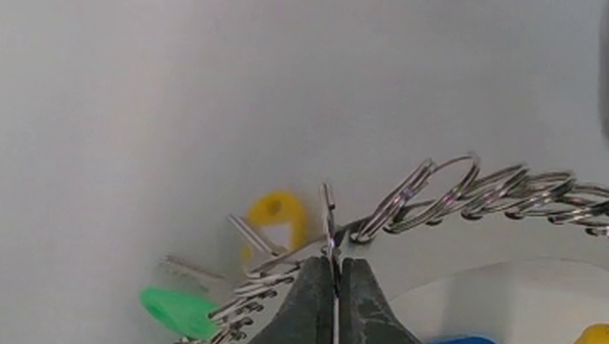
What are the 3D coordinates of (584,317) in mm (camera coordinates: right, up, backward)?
(89, -46, -226)

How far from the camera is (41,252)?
27.3 centimetres

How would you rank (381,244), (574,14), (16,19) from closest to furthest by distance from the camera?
(381,244) < (574,14) < (16,19)

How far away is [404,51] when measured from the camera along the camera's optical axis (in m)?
0.26

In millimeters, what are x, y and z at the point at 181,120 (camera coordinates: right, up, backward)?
(-45, 19, -274)

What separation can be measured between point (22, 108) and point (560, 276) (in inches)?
8.18

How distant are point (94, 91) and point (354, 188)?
108mm

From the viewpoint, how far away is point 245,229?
0.25m

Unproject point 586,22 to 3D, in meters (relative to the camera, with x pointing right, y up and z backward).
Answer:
(0.098, 0.051, -0.250)

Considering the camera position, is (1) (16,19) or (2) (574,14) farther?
(1) (16,19)

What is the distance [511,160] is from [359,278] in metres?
0.13

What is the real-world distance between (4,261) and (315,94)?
0.13 metres

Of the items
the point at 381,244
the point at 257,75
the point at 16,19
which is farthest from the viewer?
the point at 16,19

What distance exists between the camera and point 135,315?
259mm

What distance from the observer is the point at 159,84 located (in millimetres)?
280

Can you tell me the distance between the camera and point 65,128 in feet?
0.93

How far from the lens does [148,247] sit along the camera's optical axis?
0.866 ft

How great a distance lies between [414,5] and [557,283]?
110 millimetres

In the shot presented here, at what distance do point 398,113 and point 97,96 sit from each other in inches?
4.52

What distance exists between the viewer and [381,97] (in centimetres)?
25.9

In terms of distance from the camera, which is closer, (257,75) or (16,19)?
(257,75)

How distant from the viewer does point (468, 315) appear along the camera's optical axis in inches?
9.19
